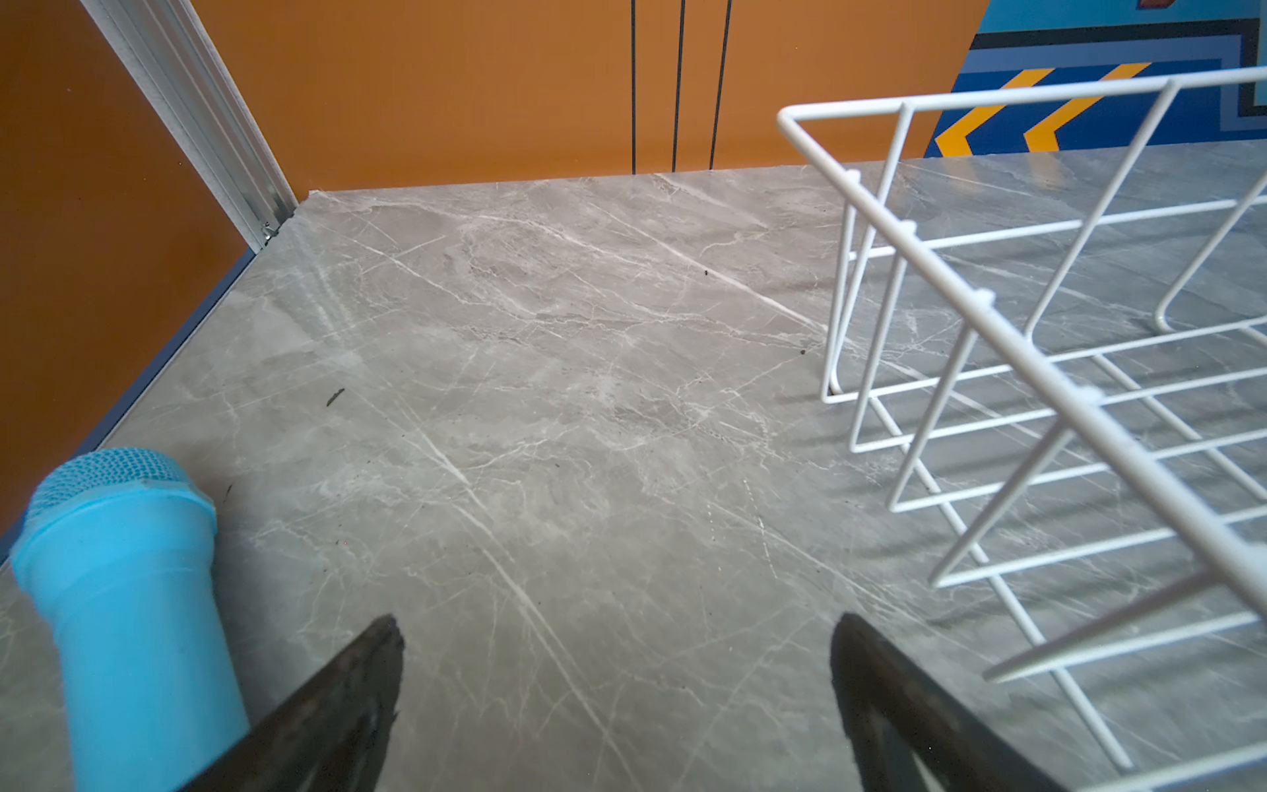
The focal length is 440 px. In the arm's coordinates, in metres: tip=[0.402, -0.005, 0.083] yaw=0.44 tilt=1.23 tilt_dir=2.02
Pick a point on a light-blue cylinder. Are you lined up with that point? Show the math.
Light-blue cylinder: at (112, 551)
Spot straight below the gripper: (619, 714)
Error right in the picture ≈ -0.161 m
Error up in the picture ≈ 0.036 m
Picture right, in the arm's axes = (cos(yaw), sin(yaw)) = (cos(0.44), sin(0.44)) = (0.905, 0.426)
Picture up, in the arm's axes = (-sin(yaw), cos(yaw)) = (-0.426, 0.905)
Move = error right · picture right + error up · picture up = -0.161 · (0.905, 0.426) + 0.036 · (-0.426, 0.905) = (-0.161, -0.036) m
New position = tip + move = (0.402, -0.005) + (-0.161, -0.036) = (0.241, -0.041) m
Length of the move = √((-0.161)² + (-0.036)²) = 0.165 m
Lined up (within 0.02 m)? 0.165 ≥ 0.02, so no
